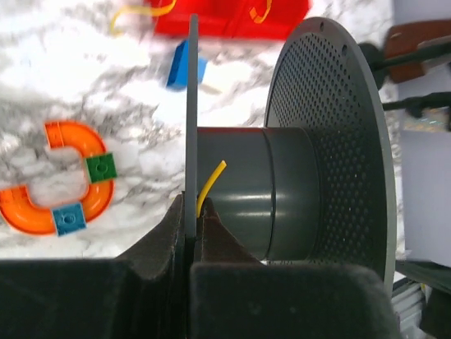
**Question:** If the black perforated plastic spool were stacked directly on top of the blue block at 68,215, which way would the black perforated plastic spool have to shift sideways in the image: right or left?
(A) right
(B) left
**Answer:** B

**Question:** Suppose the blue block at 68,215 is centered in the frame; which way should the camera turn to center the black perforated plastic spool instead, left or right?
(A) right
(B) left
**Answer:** A

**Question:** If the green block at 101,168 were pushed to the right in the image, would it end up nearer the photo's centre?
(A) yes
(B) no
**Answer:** A

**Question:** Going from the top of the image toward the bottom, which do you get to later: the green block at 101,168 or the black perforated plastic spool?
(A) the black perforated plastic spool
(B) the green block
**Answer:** B

